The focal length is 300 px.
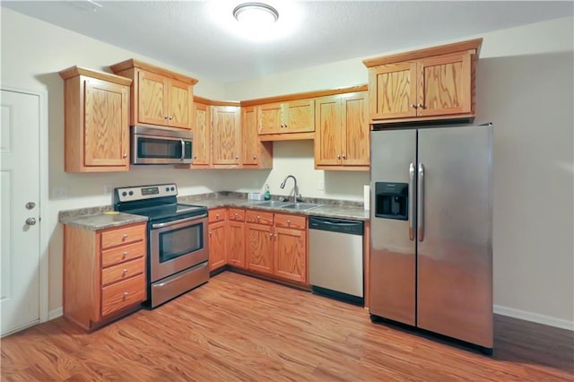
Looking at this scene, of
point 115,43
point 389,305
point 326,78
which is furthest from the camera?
point 326,78

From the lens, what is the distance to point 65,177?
294cm

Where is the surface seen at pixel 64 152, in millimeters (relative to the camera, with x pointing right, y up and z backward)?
(-2134, 365, -2906)

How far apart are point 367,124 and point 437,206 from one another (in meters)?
1.26

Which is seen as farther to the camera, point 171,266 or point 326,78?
point 326,78

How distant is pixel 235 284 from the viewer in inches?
147

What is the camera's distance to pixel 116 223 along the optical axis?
107 inches

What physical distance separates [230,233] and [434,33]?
3249 millimetres

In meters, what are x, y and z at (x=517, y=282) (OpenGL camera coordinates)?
(2.21, -0.88, -2.91)

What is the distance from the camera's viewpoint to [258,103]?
13.4ft

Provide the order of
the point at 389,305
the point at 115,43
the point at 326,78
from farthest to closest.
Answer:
the point at 326,78
the point at 115,43
the point at 389,305

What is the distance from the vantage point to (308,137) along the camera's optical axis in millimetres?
3730

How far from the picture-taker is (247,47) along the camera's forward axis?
11.0 ft

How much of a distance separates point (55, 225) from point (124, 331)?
120 centimetres

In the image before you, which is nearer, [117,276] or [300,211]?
[117,276]

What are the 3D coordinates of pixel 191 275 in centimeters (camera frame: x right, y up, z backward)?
(-110, -97, -348)

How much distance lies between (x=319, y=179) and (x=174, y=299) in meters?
2.23

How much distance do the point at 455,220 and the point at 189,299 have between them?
2.72 meters

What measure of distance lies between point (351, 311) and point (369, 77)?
7.63 feet

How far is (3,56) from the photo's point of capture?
2521 mm

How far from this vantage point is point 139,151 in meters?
3.17

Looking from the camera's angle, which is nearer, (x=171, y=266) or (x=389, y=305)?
(x=389, y=305)

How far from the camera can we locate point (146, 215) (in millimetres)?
3131
